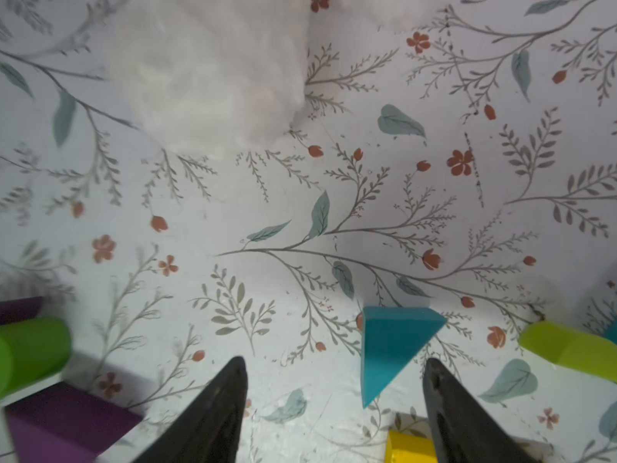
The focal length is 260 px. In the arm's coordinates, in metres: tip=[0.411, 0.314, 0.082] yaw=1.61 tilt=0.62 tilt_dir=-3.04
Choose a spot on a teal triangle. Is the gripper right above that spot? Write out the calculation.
Teal triangle: pixel (392, 341)
Spot straight below the gripper: (341, 333)
Gap right in the image ~ 0.026 m
Gap up in the image ~ 0.003 m
Image right, in the arm's axes = (cos(yaw), sin(yaw)) = (cos(1.61), sin(1.61)) = (-0.039, 0.999)
Image up, in the arm's axes = (-sin(yaw), cos(yaw)) = (-0.999, -0.039)
Move = gap right * image right + gap up * image up = 0.026 * (-0.039, 0.999) + 0.003 * (-0.999, -0.039) = (-0.004, 0.026) m
New position = tip + move = (0.411, 0.314) + (-0.004, 0.026) = (0.407, 0.340) m
Distance to move = sqrt((-0.004)**2 + 0.026**2) = 0.026 m
Lined up (within 0.02 m)? 0.026 >= 0.02, so no
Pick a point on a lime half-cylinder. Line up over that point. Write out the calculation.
Lime half-cylinder: pixel (572, 352)
Spot straight below the gripper: (341, 333)
Gap right in the image ~ 0.112 m
Gap up in the image ~ 0.000 m
Image right, in the arm's axes = (cos(yaw), sin(yaw)) = (cos(1.61), sin(1.61)) = (-0.039, 0.999)
Image up, in the arm's axes = (-sin(yaw), cos(yaw)) = (-0.999, -0.039)
Move = gap right * image right + gap up * image up = 0.112 * (-0.039, 0.999) + 0.000 * (-0.999, -0.039) = (-0.004, 0.112) m
New position = tip + move = (0.411, 0.314) + (-0.004, 0.112) = (0.407, 0.426) m
Distance to move = sqrt((-0.004)**2 + 0.112**2) = 0.112 m
Lined up already (within 0.02 m)? 0.112 >= 0.02, so no
